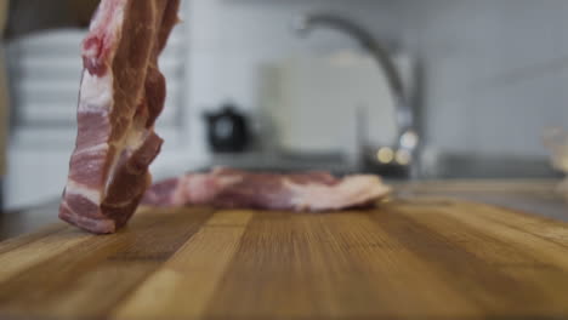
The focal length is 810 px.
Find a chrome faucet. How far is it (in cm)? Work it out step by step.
Location: (392, 76)
Opposite edges: (329, 13), (414, 161)
Apparent size = √((414 - 329)² + (161 - 13)²) = 171 px
Actual size ≈ 31.0 cm
Depth = focal length × actual size / apparent size = 810 × 31.0 / 171 = 146.8 cm
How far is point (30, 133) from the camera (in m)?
2.127
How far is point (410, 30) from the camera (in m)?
2.089
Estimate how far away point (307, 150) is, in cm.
205.1
